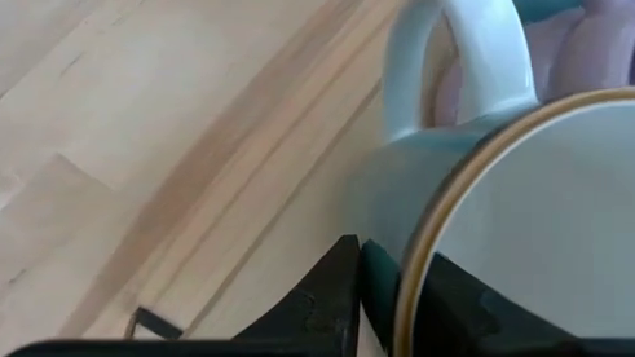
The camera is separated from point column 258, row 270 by 361mm.
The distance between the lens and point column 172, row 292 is 336mm.
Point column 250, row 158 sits 353mm from the camera.
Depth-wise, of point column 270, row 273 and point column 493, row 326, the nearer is point column 493, row 326.
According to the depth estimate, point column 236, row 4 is 342mm from the camera.
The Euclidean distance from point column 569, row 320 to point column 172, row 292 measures 289mm.
